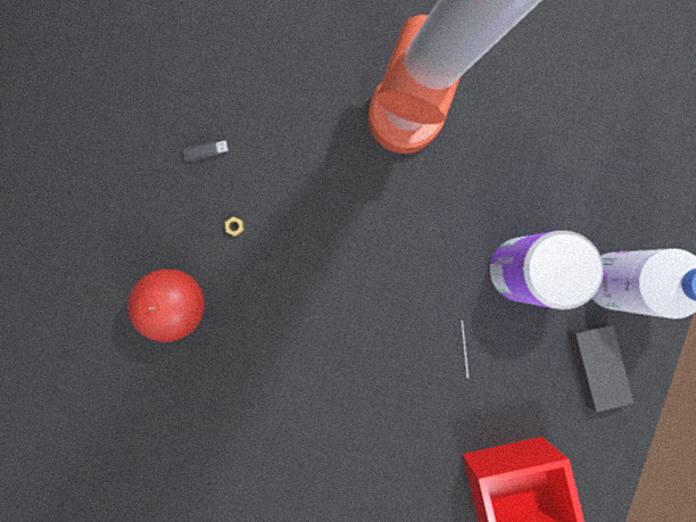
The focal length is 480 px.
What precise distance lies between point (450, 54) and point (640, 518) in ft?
5.613

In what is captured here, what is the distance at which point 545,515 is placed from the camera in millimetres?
545

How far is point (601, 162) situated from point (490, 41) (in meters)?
0.329

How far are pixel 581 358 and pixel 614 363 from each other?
0.035 metres

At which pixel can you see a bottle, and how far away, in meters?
[657, 283], 0.455 meters

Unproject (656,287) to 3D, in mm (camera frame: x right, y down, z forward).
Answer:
(285, 24, 456)

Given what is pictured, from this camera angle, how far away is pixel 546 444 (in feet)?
1.777

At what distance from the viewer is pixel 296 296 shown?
560 mm

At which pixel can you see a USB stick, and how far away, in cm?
[205,150], 55.0 cm

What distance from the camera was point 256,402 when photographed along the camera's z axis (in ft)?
1.827

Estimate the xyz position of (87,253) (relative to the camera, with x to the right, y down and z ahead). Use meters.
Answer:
(-0.310, -0.010, 0.555)

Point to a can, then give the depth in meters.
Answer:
(547, 270), 0.455 meters

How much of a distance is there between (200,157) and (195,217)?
0.232 ft

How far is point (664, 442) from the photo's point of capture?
1.520 meters

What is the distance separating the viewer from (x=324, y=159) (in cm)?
56.3

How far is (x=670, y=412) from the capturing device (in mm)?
1522

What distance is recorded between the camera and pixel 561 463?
0.498m
